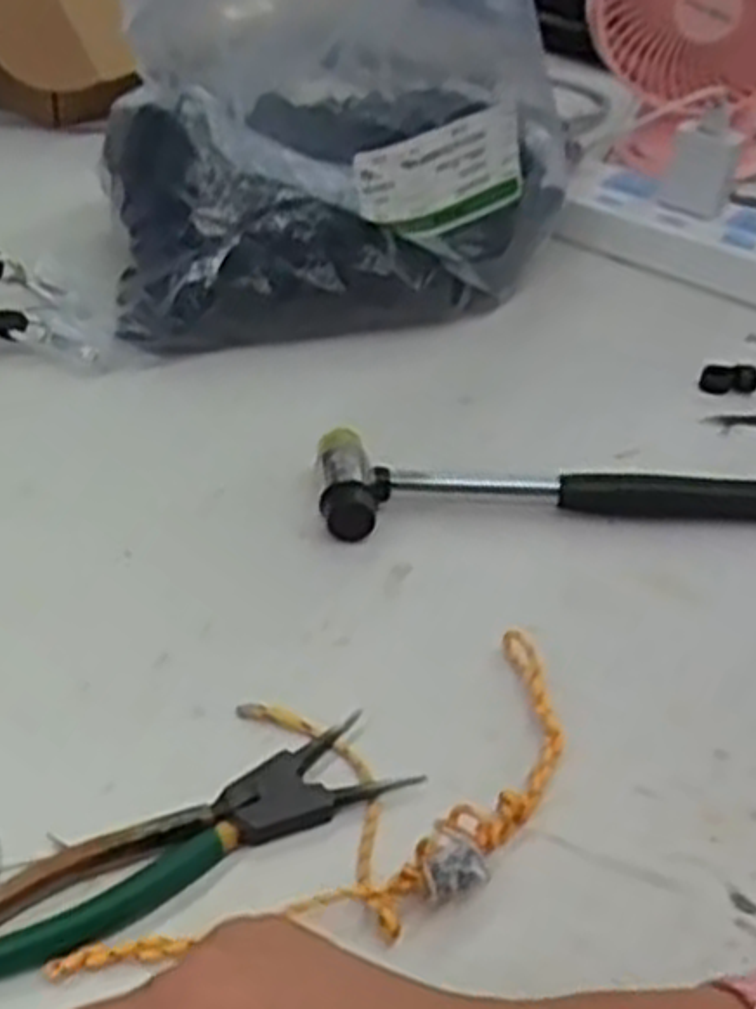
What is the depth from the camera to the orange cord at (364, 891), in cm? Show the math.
Opposite edges: (47, 964), (524, 828)
Actual span across the line of sight ~ 16.3 cm
Span in the image = sqrt((524 - 47)**2 + (964 - 828)**2) = 496 px
Focal length ~ 1260 px
Depth = focal length * actual span / span in the image = 1260 * 16.3 / 496 = 41.4 cm
